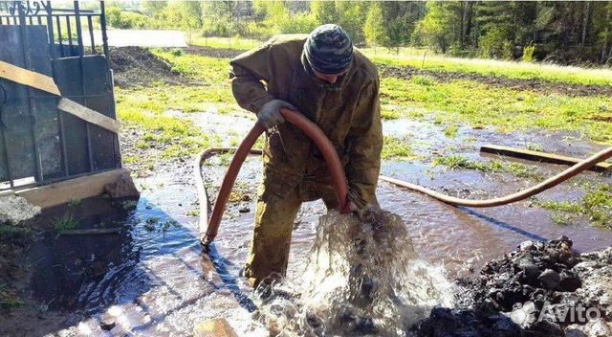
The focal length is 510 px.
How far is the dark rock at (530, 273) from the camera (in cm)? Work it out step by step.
Edge pixels: (523, 271), (541, 271)
Real size ≈ 14.4 cm
Apparent size = 541 − 523 = 18 px
Distance from the camera = focal length × real size / apparent size = 510 × 14.4 / 18 = 408.0 cm
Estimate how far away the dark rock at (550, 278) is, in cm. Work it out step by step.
Edge pixels: (540, 273), (558, 285)
Real size ≈ 17.2 cm
Apparent size = √((558 − 540)² + (285 − 273)²) = 22 px
Distance from the camera = focal length × real size / apparent size = 510 × 17.2 / 22 = 398.7 cm
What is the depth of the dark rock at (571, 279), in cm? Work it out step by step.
Edge pixels: (559, 283), (581, 283)
Real size ≈ 18.3 cm
Apparent size = 581 − 559 = 22 px
Distance from the camera = focal length × real size / apparent size = 510 × 18.3 / 22 = 424.2 cm
